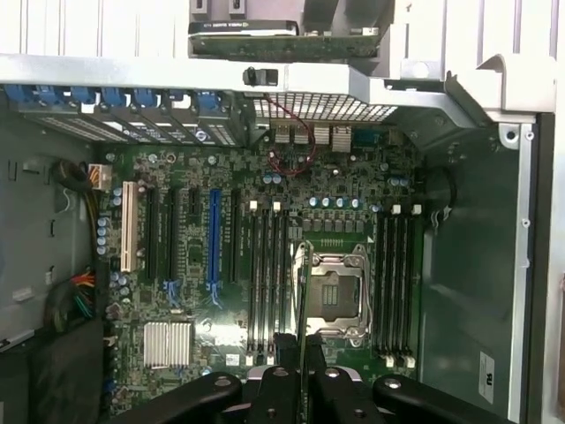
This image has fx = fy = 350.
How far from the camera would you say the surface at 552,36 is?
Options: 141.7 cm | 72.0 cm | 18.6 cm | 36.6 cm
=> 36.6 cm
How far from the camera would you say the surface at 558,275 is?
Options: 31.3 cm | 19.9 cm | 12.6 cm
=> 19.9 cm
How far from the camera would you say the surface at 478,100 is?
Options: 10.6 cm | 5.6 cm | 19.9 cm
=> 19.9 cm
